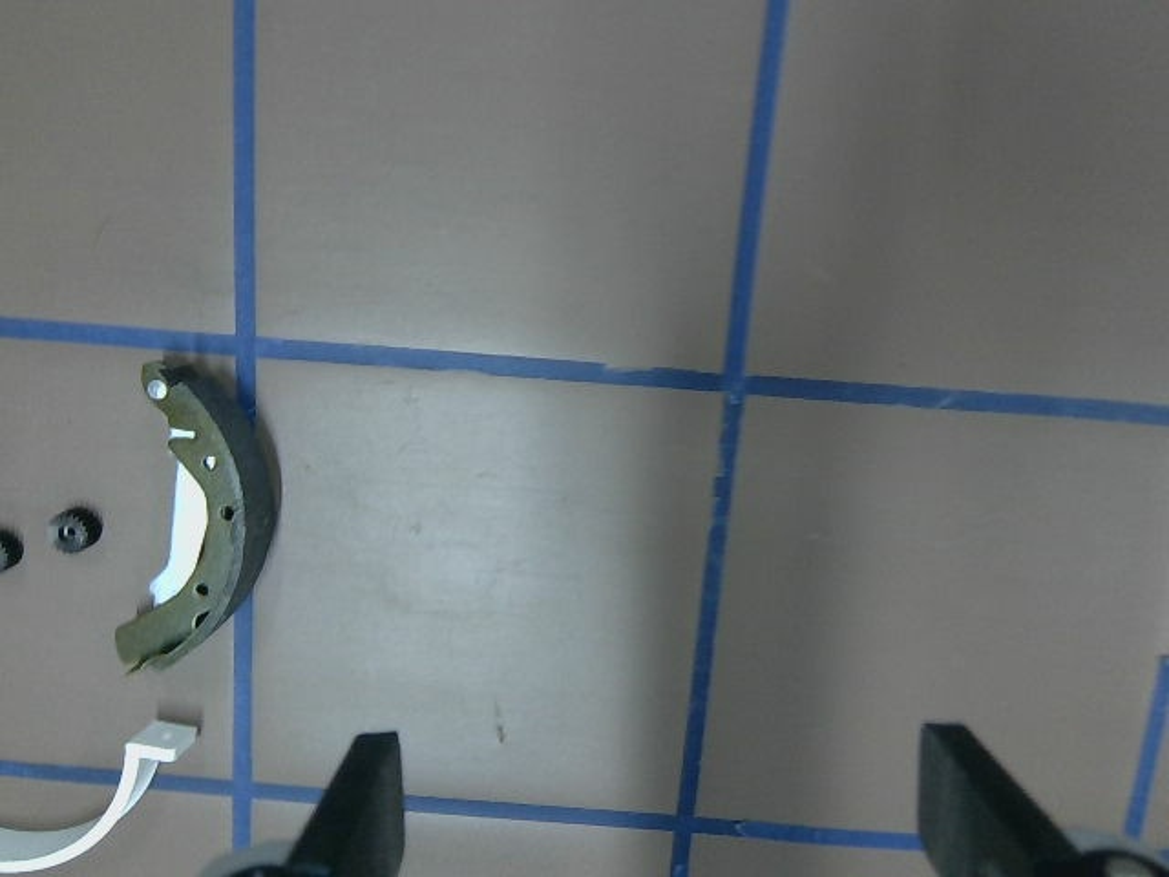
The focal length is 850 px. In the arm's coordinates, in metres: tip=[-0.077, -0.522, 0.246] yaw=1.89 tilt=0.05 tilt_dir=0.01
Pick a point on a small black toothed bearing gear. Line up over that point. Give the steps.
Small black toothed bearing gear: at (75, 528)
Where the gripper would land: (625, 471)
Error right in the picture ≈ -0.277 m
Error up in the picture ≈ -0.022 m
Picture right, in the arm's axes = (cos(yaw), sin(yaw)) = (cos(1.89), sin(1.89)) = (-0.314, 0.949)
Picture up, in the arm's axes = (-sin(yaw), cos(yaw)) = (-0.949, -0.314)
Move = error right * picture right + error up * picture up = -0.277 * (-0.314, 0.949) + (-0.022) * (-0.949, -0.314) = (0.108, -0.256) m
Goal = tip + move = (-0.077, -0.522) + (0.108, -0.256) = (0.031, -0.778) m
Length of the move = sqrt(0.108^2 + (-0.256)^2) = 0.278 m
Lined up to begin with (within 0.02 m)? 0.278 >= 0.02, so no
